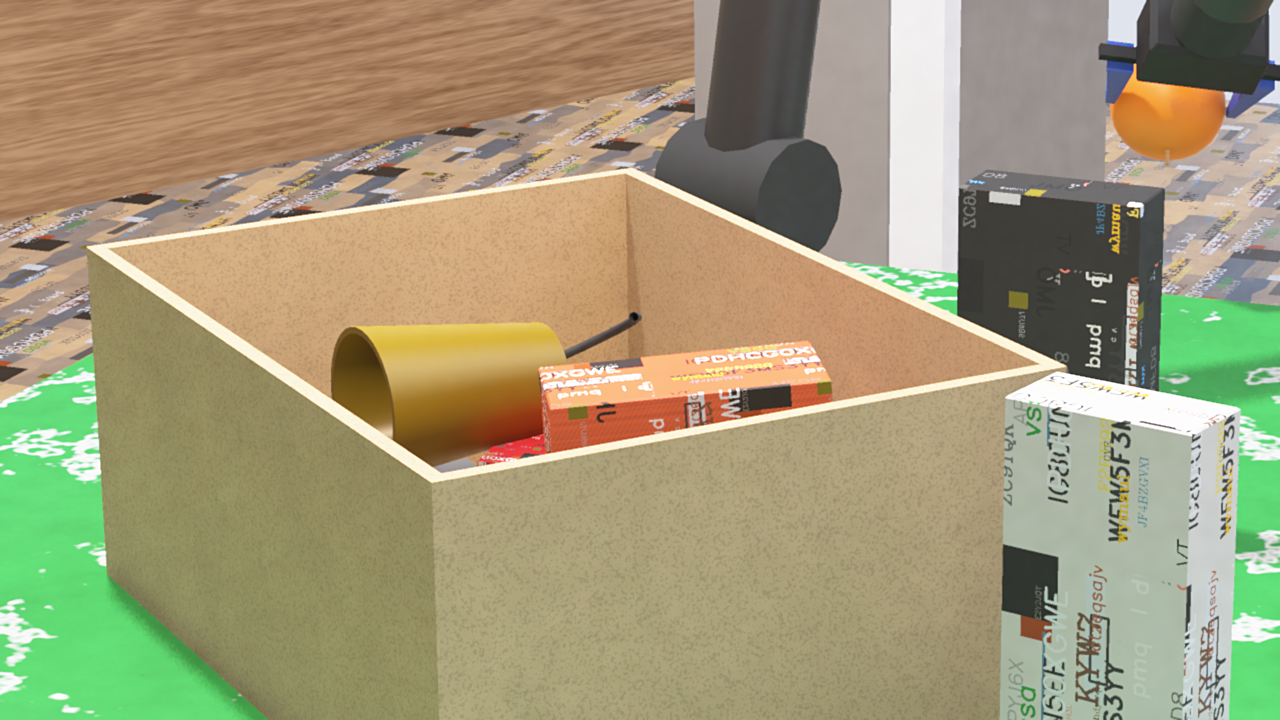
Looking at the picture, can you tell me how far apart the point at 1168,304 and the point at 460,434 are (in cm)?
71.1

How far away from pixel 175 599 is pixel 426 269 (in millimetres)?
230

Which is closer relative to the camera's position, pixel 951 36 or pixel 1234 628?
pixel 1234 628

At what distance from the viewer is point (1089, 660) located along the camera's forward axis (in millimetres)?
1470

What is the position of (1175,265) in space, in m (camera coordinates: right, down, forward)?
(0.760, -0.134, 5.099)

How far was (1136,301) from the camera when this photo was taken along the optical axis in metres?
1.783

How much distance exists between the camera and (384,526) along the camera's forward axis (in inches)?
57.53

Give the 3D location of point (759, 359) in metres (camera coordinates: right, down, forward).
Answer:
(0.053, 0.000, 1.592)

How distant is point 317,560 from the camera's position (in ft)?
5.035

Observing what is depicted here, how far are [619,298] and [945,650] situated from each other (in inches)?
15.69

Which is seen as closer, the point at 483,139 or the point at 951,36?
the point at 951,36

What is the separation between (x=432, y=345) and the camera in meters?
1.645

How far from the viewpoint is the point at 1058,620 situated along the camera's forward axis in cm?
147.4

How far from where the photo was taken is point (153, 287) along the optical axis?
1679 mm

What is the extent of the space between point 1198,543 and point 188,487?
49.2cm

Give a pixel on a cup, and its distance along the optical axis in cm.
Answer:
(445, 384), 163.8 cm

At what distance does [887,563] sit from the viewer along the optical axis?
1526mm

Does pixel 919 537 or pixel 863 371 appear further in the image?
pixel 863 371
